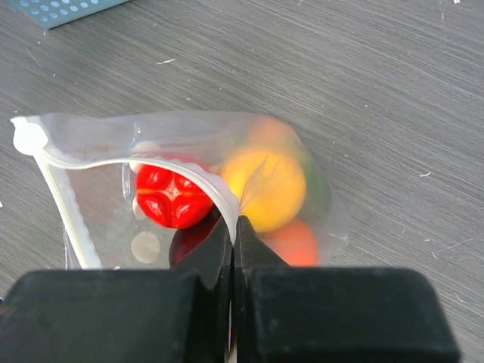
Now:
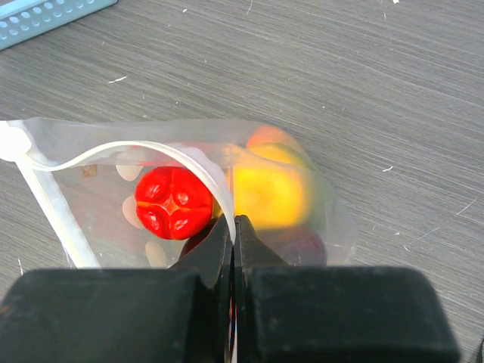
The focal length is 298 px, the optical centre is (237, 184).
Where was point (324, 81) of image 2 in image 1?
[370, 80]
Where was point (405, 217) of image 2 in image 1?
[437, 224]
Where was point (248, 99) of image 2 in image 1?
[291, 91]
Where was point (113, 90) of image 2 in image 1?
[161, 71]
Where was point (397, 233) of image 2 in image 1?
[427, 239]
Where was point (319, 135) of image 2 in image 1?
[358, 134]
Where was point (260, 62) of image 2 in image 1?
[307, 55]
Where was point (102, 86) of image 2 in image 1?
[150, 67]
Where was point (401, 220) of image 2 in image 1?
[432, 227]
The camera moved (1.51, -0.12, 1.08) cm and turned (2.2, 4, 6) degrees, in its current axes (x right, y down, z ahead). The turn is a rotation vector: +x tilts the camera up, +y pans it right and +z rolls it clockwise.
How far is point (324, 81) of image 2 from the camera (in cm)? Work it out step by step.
Match in image 1: (370, 80)
Lens distortion: small
Without the rotation = (370, 80) rotated by (-2.2, -4, -6) degrees = (334, 84)
Shift in x = 334 - 324 = 10 px
Pixels from centre = 334 - 237 = 97 px
Depth = (focal length * move right - pixels from centre * move ahead) / shift = (298 * 1.51 - 97 * 1.08) / 10 = (449.98 - 104.76) / 10 = 345.22 / 10 = 34.5 cm
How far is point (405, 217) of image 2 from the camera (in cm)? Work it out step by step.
Match in image 1: (437, 224)
Lens distortion: small
Without the rotation = (437, 224) rotated by (-2.2, -4, -6) degrees = (412, 214)
Shift in x = 412 - 405 = 7 px, too small to triangulate
Depth ≈ 32.7 cm
